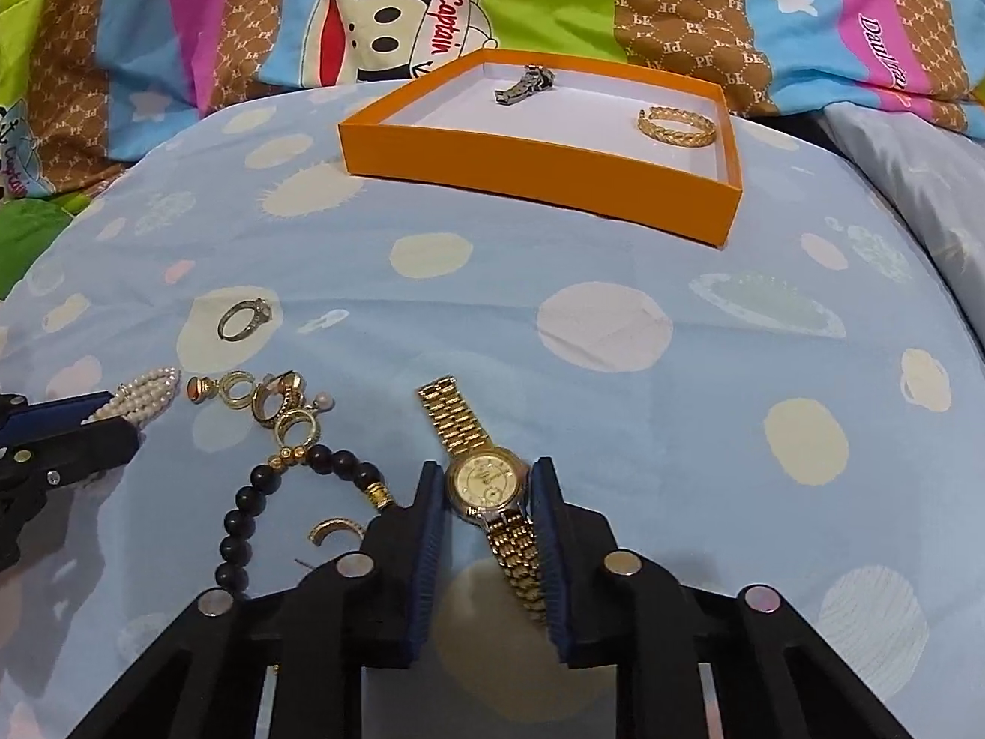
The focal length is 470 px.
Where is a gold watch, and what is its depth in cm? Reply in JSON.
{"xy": [487, 477], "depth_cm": 12.1}
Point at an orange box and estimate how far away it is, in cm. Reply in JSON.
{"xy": [408, 135], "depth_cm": 21.0}
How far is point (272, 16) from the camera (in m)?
0.406
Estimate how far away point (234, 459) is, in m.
0.133
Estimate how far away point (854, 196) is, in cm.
23.7
